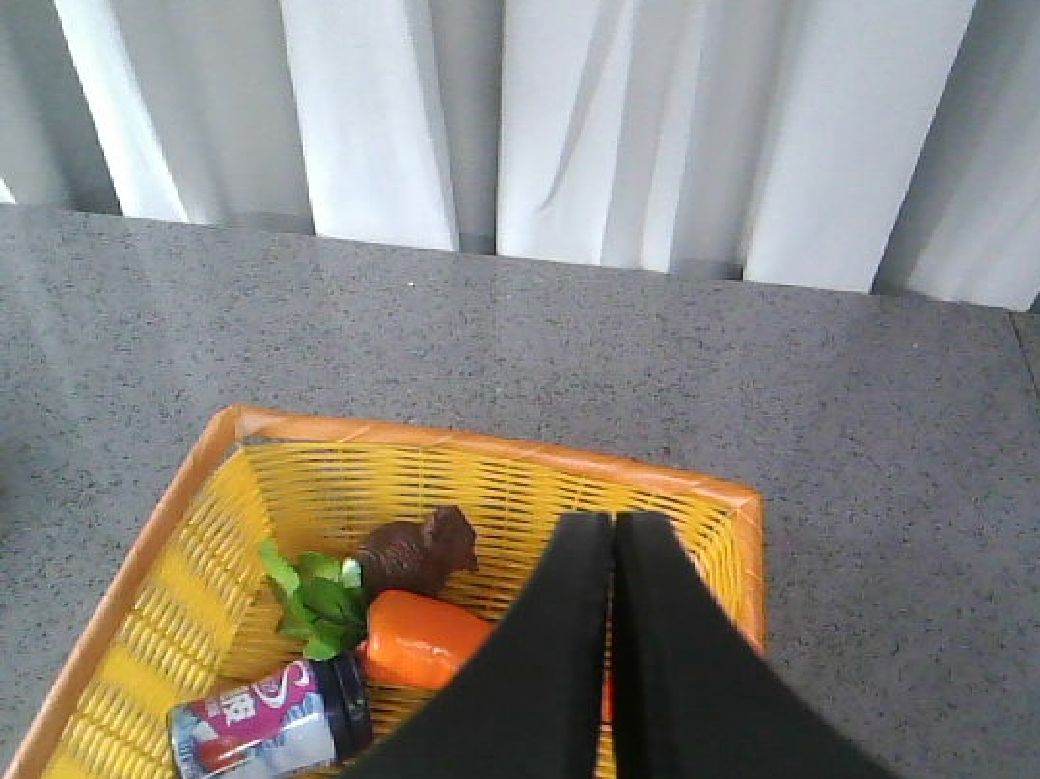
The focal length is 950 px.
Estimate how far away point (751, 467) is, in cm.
59.1
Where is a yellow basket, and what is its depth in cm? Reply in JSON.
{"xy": [182, 627], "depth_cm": 44.2}
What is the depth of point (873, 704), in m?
0.497
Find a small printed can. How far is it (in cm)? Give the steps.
Position in the image: (298, 720)
Edge pixels: (253, 683), (287, 775)
Apparent span = √((287 - 253)² + (775 - 683)²) = 98 px
True span ≈ 4.1 cm
Distance from the camera = focal length × true span / apparent span = 950 × 4.1 / 98 = 39.7 cm
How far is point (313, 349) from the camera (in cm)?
61.9
